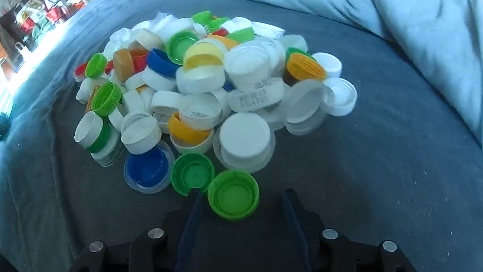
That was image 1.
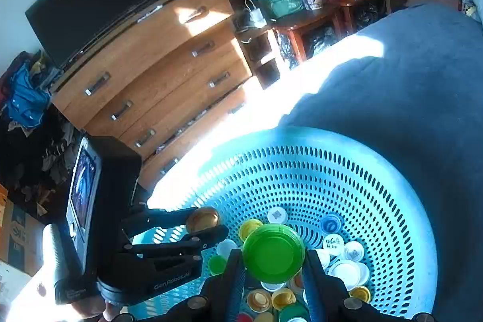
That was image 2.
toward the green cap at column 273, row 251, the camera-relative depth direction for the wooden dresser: closer
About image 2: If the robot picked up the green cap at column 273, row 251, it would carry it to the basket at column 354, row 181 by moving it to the right in the frame.
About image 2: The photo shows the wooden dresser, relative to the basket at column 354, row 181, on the left.
